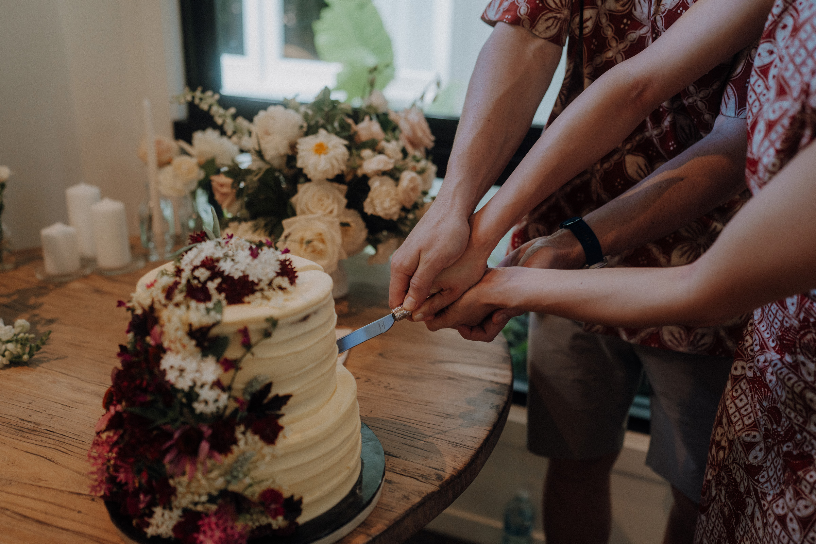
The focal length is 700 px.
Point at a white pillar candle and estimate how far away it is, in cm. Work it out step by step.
Pixel: (82, 215)
Opposite edges: (79, 183), (86, 256)
Span in pixels = √((86 - 79)² + (256 - 183)²) = 73 px
Actual span ≈ 13.0 cm
Depth = focal length · actual span / span in pixels = 700 · 13.0 / 73 = 124.7 cm
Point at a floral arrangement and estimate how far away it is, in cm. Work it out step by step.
Pixel: (311, 174)
Opposite edges: (159, 156), (431, 183)
Span in pixels = √((431 - 159)² + (183 - 156)²) = 273 px
Actual span ≈ 41.3 cm
Depth = focal length · actual span / span in pixels = 700 · 41.3 / 273 = 105.9 cm
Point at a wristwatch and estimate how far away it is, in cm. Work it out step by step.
Pixel: (586, 240)
Opposite edges: (571, 217), (601, 265)
Span in pixels = √((601 - 571)² + (265 - 217)²) = 57 px
Actual span ≈ 6.8 cm
Depth = focal length · actual span / span in pixels = 700 · 6.8 / 57 = 83.5 cm
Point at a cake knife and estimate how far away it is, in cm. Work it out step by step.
Pixel: (371, 329)
Opposite edges: (337, 348), (407, 310)
Span in pixels = √((407 - 337)² + (348 - 310)²) = 80 px
Actual span ≈ 8.8 cm
Depth = focal length · actual span / span in pixels = 700 · 8.8 / 80 = 77.0 cm
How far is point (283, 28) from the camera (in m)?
1.507
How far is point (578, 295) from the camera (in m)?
0.698
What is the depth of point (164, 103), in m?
1.487
